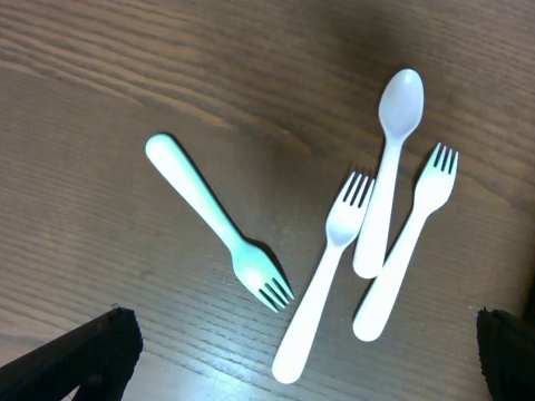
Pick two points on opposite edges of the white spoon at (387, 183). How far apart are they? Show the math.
Real span ≈ 15.8 cm
Edges: (372, 278), (407, 69)
Apparent span = √((407 - 372)² + (278 - 69)²) = 212 px
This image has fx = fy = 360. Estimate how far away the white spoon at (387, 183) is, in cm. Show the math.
Distance = focal length · real span / apparent span = 360 · 15.8 / 212 = 26.8 cm
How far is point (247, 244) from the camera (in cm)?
26.6
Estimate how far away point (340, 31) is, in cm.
28.7
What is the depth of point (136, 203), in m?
0.268
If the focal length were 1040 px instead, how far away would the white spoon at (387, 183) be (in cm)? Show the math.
Distance = focal length · real span / apparent span = 1040 · 15.8 / 212 = 77.5 cm
